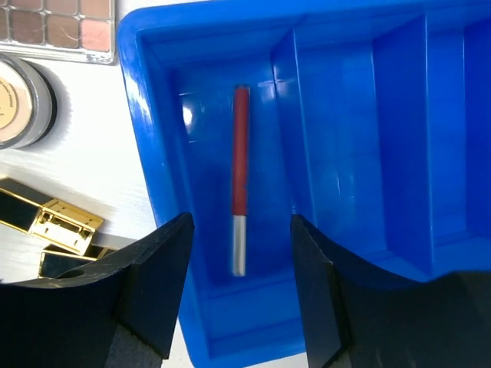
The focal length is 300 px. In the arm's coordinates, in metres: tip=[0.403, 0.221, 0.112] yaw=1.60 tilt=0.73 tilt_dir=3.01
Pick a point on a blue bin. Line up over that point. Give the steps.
Blue bin: at (370, 91)
Where the gripper would land: (230, 191)
Gap right in the picture ≈ 0.113 m
Gap up in the picture ≈ 0.077 m
Picture right, in the arm's axes = (cos(yaw), sin(yaw)) = (cos(1.60), sin(1.60)) = (-0.029, 1.000)
Picture up, in the arm's axes = (-sin(yaw), cos(yaw)) = (-1.000, -0.029)
Move = gap right * picture right + gap up * picture up = 0.113 * (-0.029, 1.000) + 0.077 * (-1.000, -0.029) = (-0.080, 0.111) m
Target = tip + move = (0.403, 0.221) + (-0.080, 0.111) = (0.323, 0.332) m
Length of the move = sqrt((-0.080)^2 + 0.111^2) = 0.137 m
Lined up already (within 0.02 m)? 0.137 >= 0.02, so no
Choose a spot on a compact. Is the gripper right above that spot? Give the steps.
Compact: at (28, 101)
Where the gripper would land: (230, 191)
Gap right in the picture ≈ -0.127 m
Gap up in the picture ≈ 0.063 m
Picture right, in the arm's axes = (cos(yaw), sin(yaw)) = (cos(1.60), sin(1.60)) = (-0.029, 1.000)
Picture up, in the arm's axes = (-sin(yaw), cos(yaw)) = (-1.000, -0.029)
Move = gap right * picture right + gap up * picture up = -0.127 * (-0.029, 1.000) + 0.063 * (-1.000, -0.029) = (-0.059, -0.129) m
Target = tip + move = (0.403, 0.221) + (-0.059, -0.129) = (0.344, 0.092) m
Length of the move = sqrt((-0.059)^2 + (-0.129)^2) = 0.142 m
Lined up (within 0.02 m)? 0.142 >= 0.02, so no
